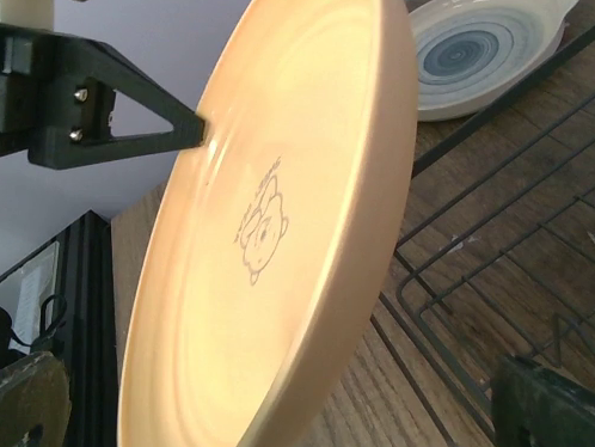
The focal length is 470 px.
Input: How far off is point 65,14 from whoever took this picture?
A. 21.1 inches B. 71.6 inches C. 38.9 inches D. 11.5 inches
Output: A.
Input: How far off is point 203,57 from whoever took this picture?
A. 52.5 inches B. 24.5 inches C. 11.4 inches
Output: B.
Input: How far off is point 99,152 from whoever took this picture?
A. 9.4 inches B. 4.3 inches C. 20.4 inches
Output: A.
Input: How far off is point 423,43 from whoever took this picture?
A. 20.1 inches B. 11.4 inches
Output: A.
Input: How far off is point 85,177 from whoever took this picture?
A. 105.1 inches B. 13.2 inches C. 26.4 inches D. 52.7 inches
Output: C.
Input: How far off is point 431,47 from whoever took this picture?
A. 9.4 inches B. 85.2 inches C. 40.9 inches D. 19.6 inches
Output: D.
